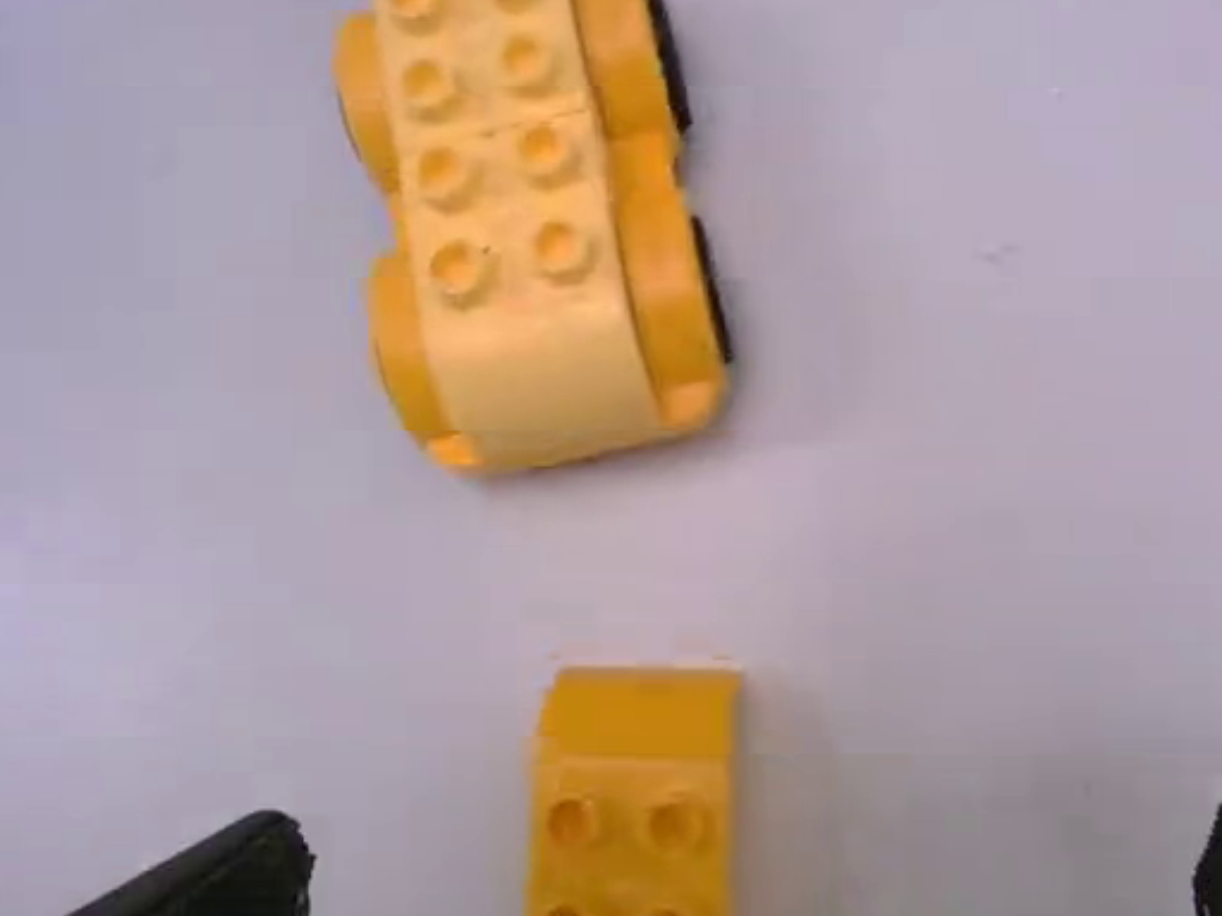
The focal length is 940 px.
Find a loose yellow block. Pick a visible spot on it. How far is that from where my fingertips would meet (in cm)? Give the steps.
Where the fingertips would meet: pixel (760, 862), depth ≈ 9.5 cm
Loose yellow block: pixel (634, 893), depth ≈ 14.3 cm
Forward = object depth - fingertip depth = 14.3 - 9.5 = 4.8 cm
Right of the fingertips ≈ -1.9 cm
Down from the fingertips ≈ 2.2 cm
Distance = √(forward² + right² + down²) = √(4.8² + (-1.9)² + 2.2²) = 5.6 cm
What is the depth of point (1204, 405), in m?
0.172
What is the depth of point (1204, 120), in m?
0.181
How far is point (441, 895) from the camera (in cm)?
16.9
